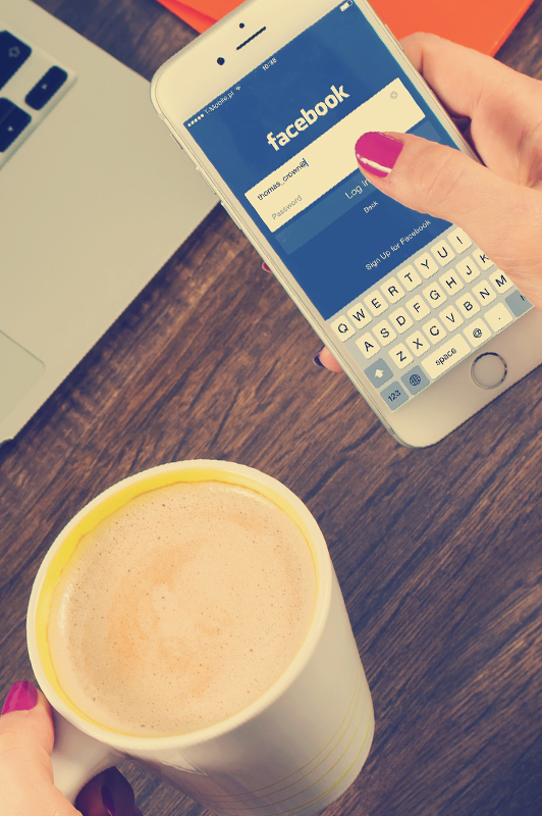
* **estimated width of the coffee foam at pixel (180, 608):** 3 inches
* **the coffee foam at pixel (180, 608) distance from viewpoint:** 9 inches
